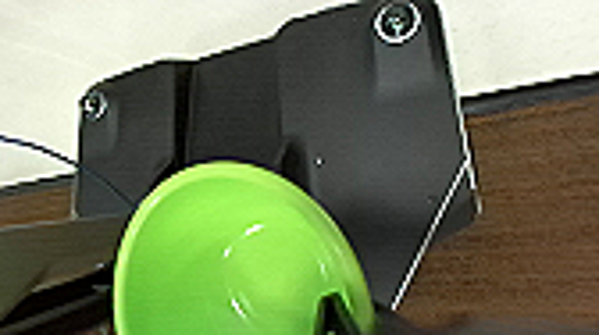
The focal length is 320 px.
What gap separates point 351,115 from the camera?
0.427 meters

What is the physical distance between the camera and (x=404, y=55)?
41.2cm

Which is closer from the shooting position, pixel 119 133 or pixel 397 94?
pixel 397 94

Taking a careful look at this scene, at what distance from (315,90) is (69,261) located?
346 millimetres

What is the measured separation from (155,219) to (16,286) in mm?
79

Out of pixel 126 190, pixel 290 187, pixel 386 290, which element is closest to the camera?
pixel 290 187

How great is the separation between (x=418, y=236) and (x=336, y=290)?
263 mm

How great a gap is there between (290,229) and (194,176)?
0.175ft

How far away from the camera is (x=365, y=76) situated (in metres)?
0.428

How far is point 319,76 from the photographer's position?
0.450 metres

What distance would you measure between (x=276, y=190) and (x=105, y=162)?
55.6 centimetres

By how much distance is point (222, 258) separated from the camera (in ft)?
0.568

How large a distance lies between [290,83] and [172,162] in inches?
9.11

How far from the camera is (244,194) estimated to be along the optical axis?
153mm

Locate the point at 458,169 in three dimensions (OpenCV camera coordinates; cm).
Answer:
(18.3, 0.2, 37.0)

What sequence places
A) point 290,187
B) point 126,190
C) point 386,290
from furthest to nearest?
point 126,190 > point 386,290 > point 290,187

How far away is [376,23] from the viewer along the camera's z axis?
42.3 cm

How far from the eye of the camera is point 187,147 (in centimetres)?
54.9

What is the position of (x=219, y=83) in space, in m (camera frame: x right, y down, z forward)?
(-0.139, -0.147, 0.563)

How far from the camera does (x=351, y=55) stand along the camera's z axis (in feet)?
1.440

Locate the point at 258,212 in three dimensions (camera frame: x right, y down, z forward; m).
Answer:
(-0.020, 0.023, 0.162)

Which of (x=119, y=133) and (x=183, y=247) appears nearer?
(x=183, y=247)
